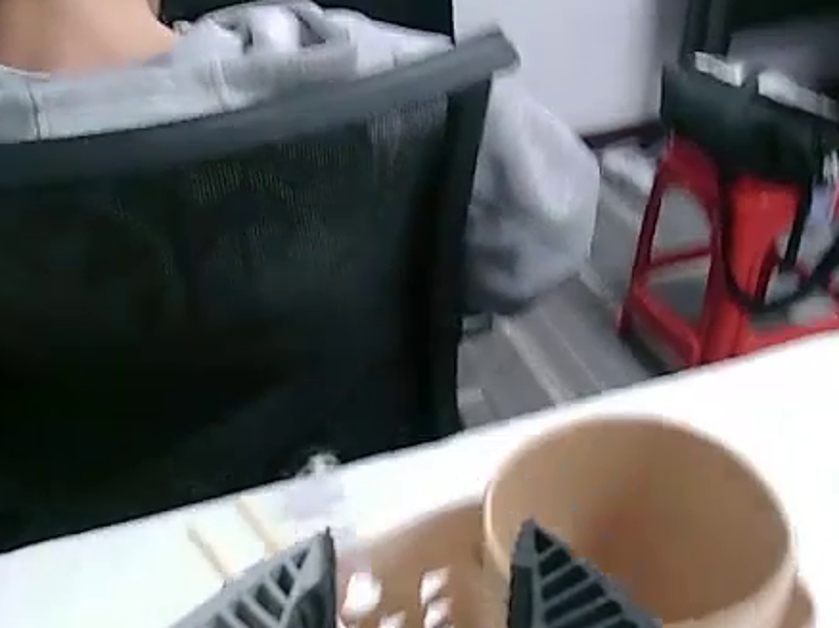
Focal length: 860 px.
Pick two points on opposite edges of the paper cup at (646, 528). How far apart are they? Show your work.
True size ≈ 7.5 cm
Edge pixels: (509, 459), (788, 600)
Apparent size = √((788 − 509)² + (600 − 459)²) = 313 px
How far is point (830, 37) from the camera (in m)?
2.133
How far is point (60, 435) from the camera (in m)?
0.724
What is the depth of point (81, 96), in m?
0.498
